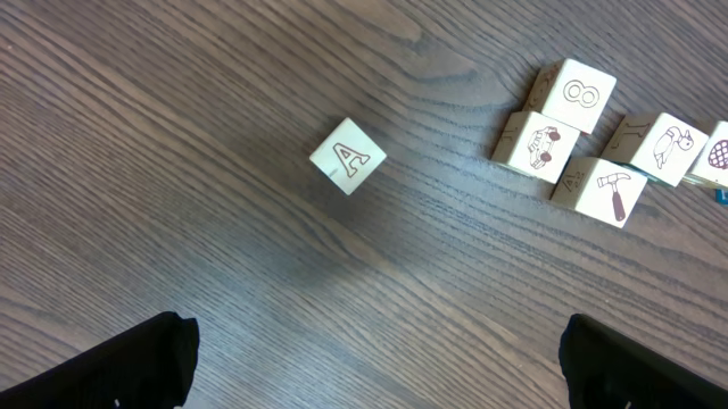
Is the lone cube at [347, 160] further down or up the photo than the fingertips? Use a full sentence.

In the photo, the lone cube at [347, 160] appears further up.

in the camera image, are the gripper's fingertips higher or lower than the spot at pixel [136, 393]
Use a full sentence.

In the camera image, the gripper's fingertips appear higher than the spot at pixel [136, 393].

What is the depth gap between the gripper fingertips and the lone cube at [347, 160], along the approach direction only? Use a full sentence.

The fingertips would come level with the lone cube at [347, 160] after a forward move of 114 mm.

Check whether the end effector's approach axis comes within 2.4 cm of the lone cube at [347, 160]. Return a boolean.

true

